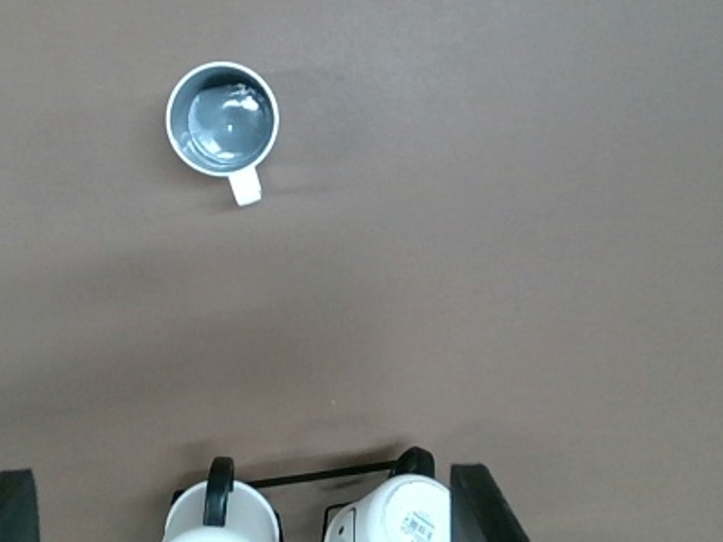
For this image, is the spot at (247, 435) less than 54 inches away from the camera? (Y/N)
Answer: Y
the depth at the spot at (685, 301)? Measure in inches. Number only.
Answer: 26.1
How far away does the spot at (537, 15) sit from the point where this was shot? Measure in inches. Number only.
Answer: 23.7
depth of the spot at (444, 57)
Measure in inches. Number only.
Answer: 23.6
